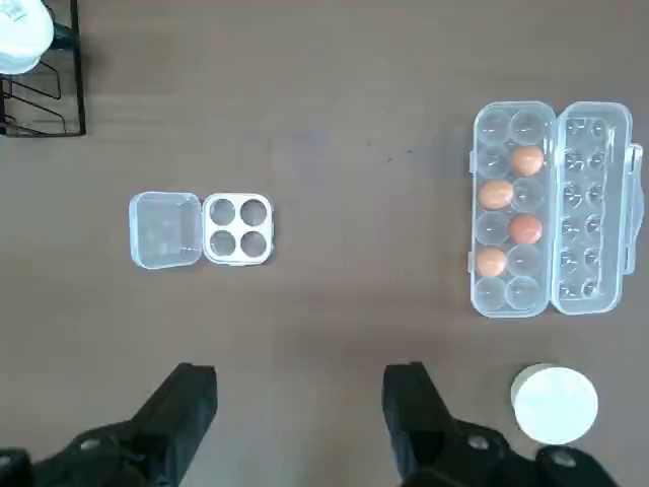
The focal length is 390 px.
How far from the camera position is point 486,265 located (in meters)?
0.554

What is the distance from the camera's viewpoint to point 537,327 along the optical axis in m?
0.602

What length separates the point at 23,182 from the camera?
61.7 cm

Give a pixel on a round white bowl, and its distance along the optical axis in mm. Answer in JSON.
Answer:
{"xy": [553, 404], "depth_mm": 589}

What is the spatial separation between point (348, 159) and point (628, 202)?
41.3 centimetres

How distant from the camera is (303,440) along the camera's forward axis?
0.639 meters

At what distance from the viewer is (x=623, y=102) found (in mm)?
562

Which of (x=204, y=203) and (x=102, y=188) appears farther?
(x=102, y=188)

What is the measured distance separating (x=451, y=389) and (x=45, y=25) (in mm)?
771

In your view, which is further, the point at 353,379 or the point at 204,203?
the point at 353,379

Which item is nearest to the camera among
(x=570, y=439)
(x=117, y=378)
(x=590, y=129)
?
(x=590, y=129)

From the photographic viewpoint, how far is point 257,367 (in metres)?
0.630

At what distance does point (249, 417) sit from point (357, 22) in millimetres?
633

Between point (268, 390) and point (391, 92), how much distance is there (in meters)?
0.500

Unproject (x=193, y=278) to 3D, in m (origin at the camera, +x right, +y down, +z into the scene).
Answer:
(-0.213, 0.049, 0.620)

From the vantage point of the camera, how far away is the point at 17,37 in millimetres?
496

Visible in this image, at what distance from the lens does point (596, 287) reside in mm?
586

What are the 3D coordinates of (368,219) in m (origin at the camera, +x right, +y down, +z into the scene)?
(0.062, -0.043, 0.598)
